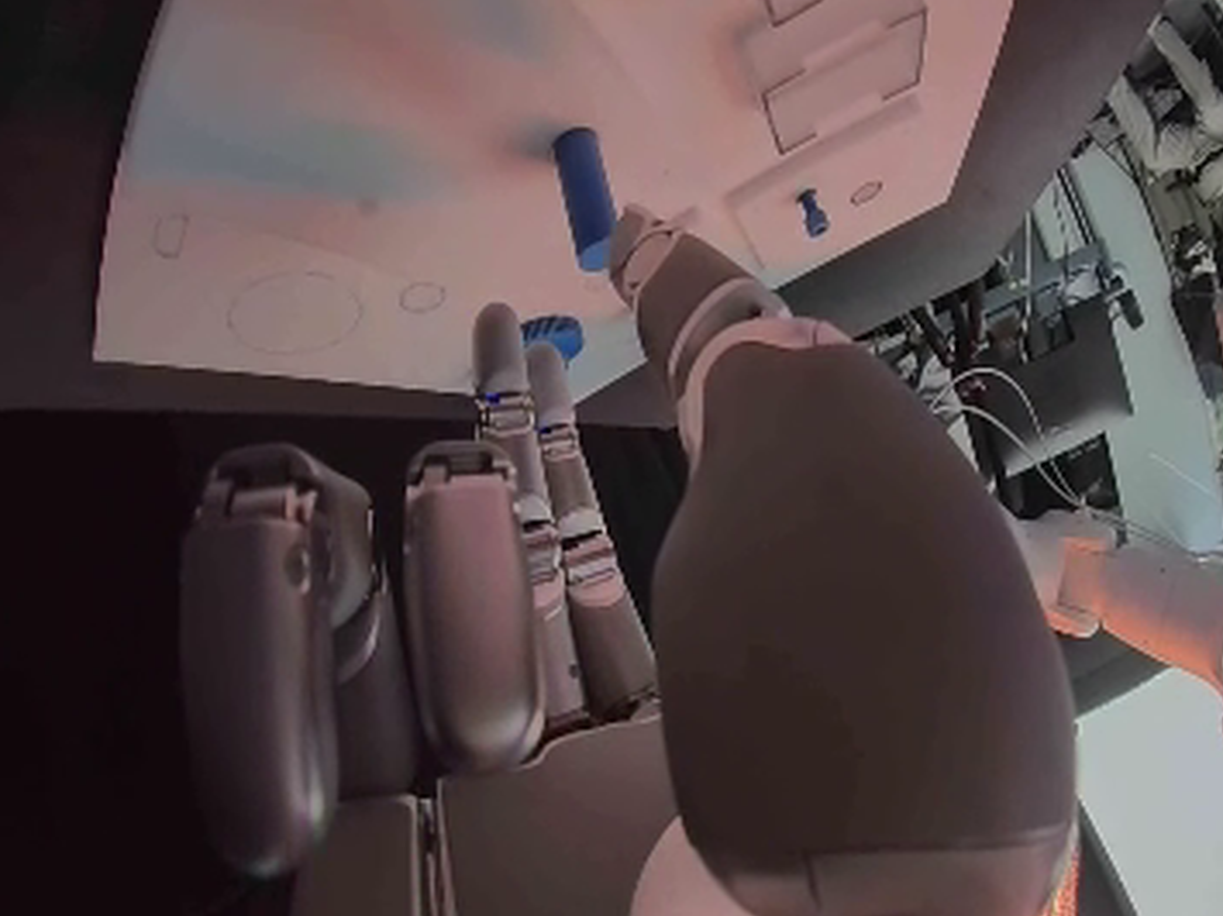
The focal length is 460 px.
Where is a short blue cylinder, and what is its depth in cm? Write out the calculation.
Location: (580, 163)
Edge pixels: (572, 132), (603, 267)
Size in the image = sqrt((603 - 572)^2 + (267 - 132)^2) = 139 px
Actual size: about 4.4 cm
Distance = focal length * actual size / size in the image = 460 * 4.4 / 139 = 14.6 cm
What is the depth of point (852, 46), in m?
0.135
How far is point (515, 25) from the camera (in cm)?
10.9
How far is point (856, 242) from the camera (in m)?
0.340
